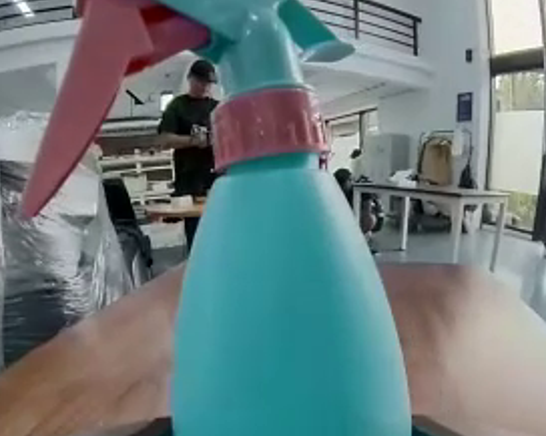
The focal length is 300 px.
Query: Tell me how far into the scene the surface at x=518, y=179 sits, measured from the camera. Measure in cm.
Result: 362
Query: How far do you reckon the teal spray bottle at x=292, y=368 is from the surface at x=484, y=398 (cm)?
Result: 24
